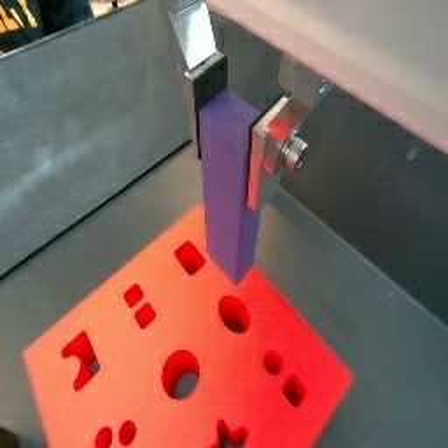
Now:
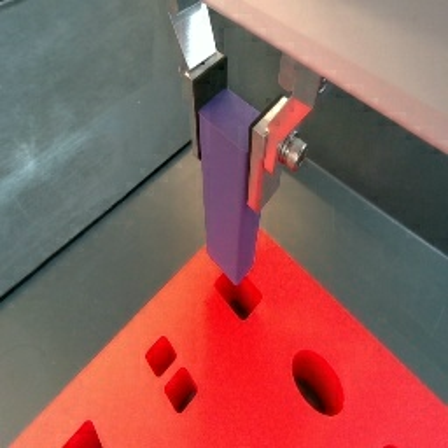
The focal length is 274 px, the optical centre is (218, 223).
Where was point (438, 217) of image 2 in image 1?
[345, 217]
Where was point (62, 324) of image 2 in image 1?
[66, 282]
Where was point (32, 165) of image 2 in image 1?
[48, 164]
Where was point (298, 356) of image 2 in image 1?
[225, 300]
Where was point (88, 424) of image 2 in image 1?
[83, 333]
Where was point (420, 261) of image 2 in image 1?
[333, 250]
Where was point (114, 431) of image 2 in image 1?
[99, 338]
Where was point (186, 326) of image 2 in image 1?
[152, 278]
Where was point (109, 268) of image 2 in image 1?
[103, 245]
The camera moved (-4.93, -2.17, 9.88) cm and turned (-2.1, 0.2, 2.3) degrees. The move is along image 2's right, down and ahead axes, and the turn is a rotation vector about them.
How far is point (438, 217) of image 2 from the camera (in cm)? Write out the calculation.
Same point in image 1: (345, 217)
Lens distortion: small
Without the rotation = (345, 217) rotated by (2.1, -0.2, -2.3) degrees = (344, 202)
Disparity in x = 344 - 438 = -94 px
Pixels from centre = 344 - 218 = 126 px
Depth = (focal length * move right - pixels from centre * move ahead) / disparity = (274 * (-4.93) - 126 * 9.88) / (-94) = (-1350.82 - 1244.88) / (-94) = -2595.7 / (-94) = 27.6 cm
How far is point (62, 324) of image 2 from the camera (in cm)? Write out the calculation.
Same point in image 1: (66, 282)
Lens distortion: small, but non-square pixels can throw off triangulation
Depth ~ 27.4 cm
